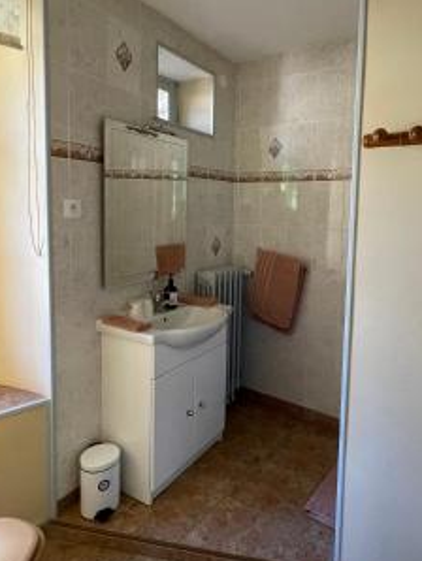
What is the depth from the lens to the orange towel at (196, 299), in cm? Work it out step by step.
Edge pixels: (176, 297), (217, 301)
Physical span across the line of sight: about 24.2 cm
Apparent span = sqrt((217 - 176)^2 + (301 - 297)^2) = 41 px
Focal length: about 380 px
Depth = focal length * physical span / apparent span = 380 * 24.2 / 41 = 224.3 cm
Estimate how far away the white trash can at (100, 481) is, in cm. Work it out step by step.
Edge pixels: (95, 443), (95, 519)
Physical span across the line of sight: about 33.9 cm
Apparent span = 519 - 443 = 76 px
Depth = focal length * physical span / apparent span = 380 * 33.9 / 76 = 169.5 cm
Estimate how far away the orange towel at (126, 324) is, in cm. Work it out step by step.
Edge pixels: (102, 317), (148, 328)
Physical span across the line of sight: about 22.4 cm
Apparent span = sqrt((148 - 102)^2 + (328 - 317)^2) = 47 px
Depth = focal length * physical span / apparent span = 380 * 22.4 / 47 = 181.1 cm
